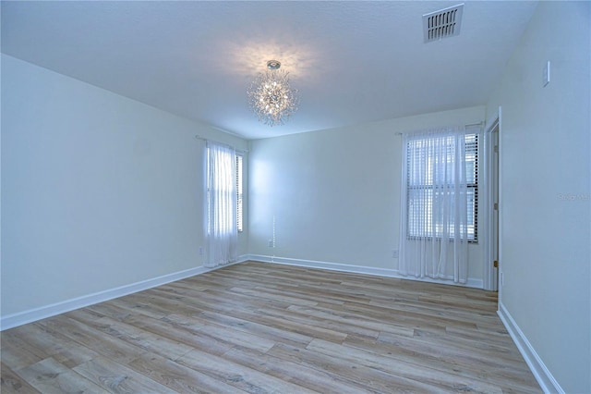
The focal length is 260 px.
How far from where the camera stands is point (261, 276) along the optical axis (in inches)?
168

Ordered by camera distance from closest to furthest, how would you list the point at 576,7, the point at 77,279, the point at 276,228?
the point at 576,7 → the point at 77,279 → the point at 276,228

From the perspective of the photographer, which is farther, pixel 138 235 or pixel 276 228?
pixel 276 228

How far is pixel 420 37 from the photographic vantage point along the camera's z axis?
2.12 metres

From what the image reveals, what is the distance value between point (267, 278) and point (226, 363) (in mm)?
2219

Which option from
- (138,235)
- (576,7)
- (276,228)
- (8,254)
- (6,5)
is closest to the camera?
(576,7)

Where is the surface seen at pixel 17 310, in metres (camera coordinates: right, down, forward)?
(-2.66, 1.08, 2.45)

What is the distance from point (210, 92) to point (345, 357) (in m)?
3.15

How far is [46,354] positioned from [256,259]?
11.9ft

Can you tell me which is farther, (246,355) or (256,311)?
(256,311)

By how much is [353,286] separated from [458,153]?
2450 mm

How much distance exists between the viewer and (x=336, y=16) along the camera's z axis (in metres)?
1.88

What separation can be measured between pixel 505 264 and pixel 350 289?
5.85ft

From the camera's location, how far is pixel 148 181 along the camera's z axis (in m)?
3.64

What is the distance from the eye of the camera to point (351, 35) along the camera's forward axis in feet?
6.84

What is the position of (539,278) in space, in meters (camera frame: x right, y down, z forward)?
(1.67, 0.56, 1.76)

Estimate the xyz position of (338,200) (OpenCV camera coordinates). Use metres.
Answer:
(0.78, 0.06, 4.64)

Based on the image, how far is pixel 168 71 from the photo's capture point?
8.84 ft

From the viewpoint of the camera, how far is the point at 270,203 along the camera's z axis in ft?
17.5

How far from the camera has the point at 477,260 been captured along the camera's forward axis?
12.0 ft

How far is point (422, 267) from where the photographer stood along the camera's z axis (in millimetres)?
3904

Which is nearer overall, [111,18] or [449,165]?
[111,18]

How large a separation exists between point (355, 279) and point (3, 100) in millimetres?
4584
